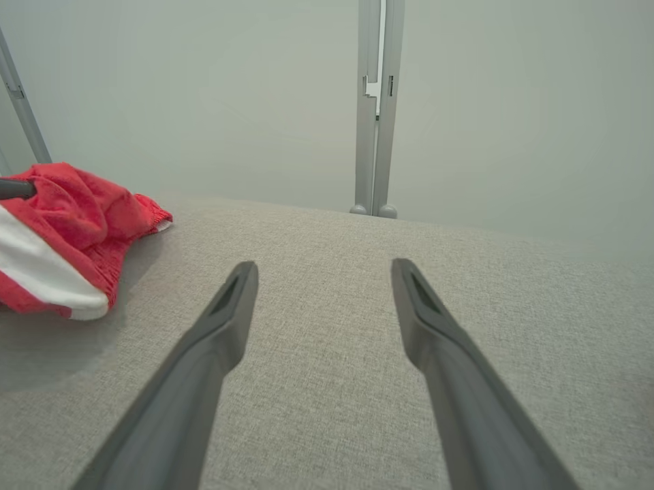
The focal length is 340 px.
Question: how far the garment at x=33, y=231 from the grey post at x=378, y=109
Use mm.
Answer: 614 millimetres.

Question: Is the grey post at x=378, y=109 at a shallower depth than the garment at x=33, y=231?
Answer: No.

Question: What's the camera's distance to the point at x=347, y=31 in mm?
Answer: 614 millimetres.

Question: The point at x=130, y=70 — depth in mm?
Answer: 779 millimetres.

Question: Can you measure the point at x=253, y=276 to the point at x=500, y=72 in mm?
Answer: 654 millimetres.

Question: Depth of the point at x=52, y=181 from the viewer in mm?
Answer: 220 millimetres.

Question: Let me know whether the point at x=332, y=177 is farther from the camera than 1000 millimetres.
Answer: No.

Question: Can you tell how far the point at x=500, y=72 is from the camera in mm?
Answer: 582 millimetres.

